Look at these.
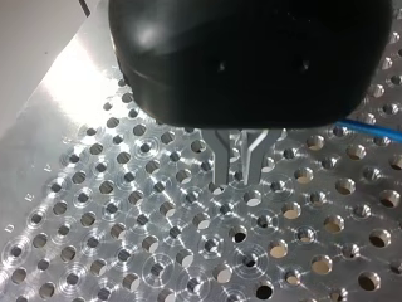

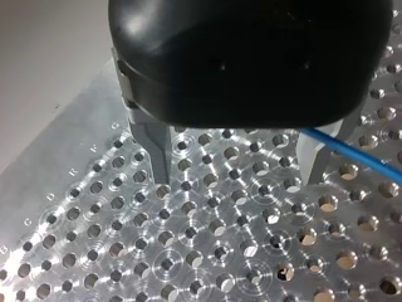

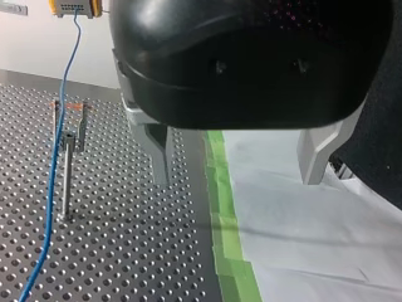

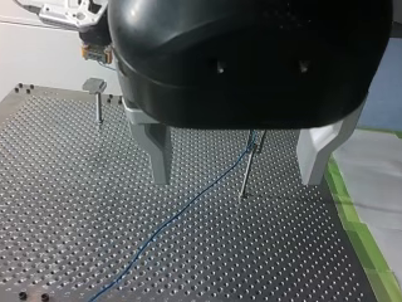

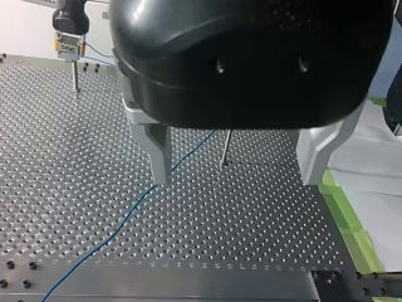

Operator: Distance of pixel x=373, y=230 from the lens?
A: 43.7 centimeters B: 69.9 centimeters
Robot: B: 69.9 centimeters
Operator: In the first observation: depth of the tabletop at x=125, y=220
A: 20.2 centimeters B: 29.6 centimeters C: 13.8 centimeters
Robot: A: 20.2 centimeters
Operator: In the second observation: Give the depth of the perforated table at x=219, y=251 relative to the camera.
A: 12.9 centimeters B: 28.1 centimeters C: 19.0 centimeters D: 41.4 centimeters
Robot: C: 19.0 centimeters
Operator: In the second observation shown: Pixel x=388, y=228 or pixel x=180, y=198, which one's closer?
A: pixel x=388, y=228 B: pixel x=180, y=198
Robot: A: pixel x=388, y=228
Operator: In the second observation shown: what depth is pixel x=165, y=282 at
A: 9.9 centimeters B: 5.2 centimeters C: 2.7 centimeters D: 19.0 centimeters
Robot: D: 19.0 centimeters
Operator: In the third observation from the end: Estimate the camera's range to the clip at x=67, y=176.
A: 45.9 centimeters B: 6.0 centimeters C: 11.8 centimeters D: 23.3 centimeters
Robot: A: 45.9 centimeters
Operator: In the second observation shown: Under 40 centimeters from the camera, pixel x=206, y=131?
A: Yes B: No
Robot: A: Yes
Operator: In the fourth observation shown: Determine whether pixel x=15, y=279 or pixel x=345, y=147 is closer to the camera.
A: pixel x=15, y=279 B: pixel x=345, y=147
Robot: A: pixel x=15, y=279
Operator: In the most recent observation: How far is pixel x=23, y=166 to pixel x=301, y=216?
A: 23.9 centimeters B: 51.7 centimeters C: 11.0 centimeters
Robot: B: 51.7 centimeters
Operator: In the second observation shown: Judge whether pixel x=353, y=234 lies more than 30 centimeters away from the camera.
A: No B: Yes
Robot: A: No
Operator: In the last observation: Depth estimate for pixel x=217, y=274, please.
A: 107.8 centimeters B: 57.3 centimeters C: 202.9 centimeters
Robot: B: 57.3 centimeters
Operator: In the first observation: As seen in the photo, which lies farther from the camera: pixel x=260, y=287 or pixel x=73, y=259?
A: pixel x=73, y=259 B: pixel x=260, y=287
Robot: A: pixel x=73, y=259
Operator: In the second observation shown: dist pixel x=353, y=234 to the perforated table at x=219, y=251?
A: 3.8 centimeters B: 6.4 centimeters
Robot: B: 6.4 centimeters
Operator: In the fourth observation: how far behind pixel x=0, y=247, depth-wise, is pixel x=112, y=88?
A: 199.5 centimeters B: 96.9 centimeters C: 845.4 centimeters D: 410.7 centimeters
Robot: B: 96.9 centimeters
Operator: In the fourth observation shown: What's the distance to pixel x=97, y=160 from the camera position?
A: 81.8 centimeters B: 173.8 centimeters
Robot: A: 81.8 centimeters
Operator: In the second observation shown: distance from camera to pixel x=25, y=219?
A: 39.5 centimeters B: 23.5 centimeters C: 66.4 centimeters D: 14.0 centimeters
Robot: B: 23.5 centimeters
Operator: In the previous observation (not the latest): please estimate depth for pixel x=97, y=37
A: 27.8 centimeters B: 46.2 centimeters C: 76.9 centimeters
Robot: C: 76.9 centimeters
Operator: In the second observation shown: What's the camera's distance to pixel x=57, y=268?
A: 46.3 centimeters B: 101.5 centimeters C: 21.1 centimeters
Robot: C: 21.1 centimeters
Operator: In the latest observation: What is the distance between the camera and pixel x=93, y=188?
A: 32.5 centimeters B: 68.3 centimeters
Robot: B: 68.3 centimeters
